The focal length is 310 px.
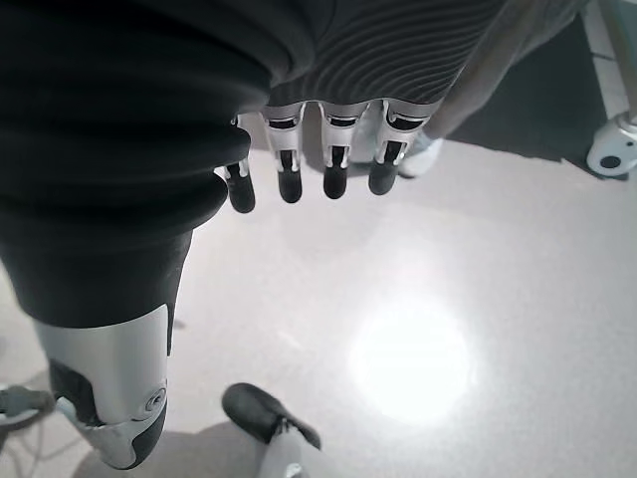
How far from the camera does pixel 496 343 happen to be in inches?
24.39

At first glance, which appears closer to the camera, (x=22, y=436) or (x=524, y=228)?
(x=22, y=436)

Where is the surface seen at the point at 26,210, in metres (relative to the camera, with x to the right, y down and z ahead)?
(-0.038, -0.005, 0.040)

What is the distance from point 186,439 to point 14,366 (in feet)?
1.151

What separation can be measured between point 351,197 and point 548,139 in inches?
24.67

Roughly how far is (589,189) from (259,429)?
1000mm

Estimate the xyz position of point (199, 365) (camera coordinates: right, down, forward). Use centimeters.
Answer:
(-21.7, 23.2, 58.3)

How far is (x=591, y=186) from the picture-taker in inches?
32.03

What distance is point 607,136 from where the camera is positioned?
0.741 meters

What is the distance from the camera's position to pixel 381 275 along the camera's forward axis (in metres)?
0.652

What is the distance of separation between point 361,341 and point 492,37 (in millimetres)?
530

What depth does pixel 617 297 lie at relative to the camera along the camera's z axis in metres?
0.686

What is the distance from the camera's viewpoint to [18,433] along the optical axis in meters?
0.526

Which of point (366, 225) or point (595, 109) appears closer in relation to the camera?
point (366, 225)

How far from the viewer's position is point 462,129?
811 millimetres

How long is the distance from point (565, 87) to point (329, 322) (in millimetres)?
1079

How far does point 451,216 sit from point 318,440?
548 millimetres

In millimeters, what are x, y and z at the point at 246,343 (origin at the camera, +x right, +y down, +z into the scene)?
(-132, 195, 601)

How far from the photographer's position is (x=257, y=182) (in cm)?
71.1

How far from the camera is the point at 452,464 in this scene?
0.545 m
